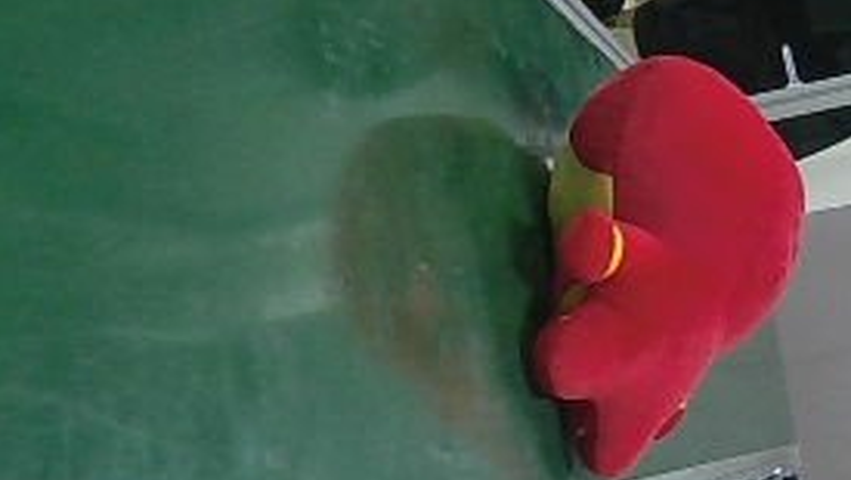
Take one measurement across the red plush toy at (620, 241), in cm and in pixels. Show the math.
Actual size ≈ 11.2 cm
Opposite edges: (551, 182), (738, 341)
Size in the image = √((738 − 551)² + (341 − 182)²) = 245 px
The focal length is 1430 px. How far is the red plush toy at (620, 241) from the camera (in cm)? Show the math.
Depth = focal length × actual size / size in the image = 1430 × 11.2 / 245 = 65.4 cm
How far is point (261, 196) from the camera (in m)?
0.365
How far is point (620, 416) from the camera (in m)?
0.621
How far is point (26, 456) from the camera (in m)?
0.253
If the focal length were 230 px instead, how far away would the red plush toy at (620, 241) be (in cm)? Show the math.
Depth = focal length × actual size / size in the image = 230 × 11.2 / 245 = 10.5 cm
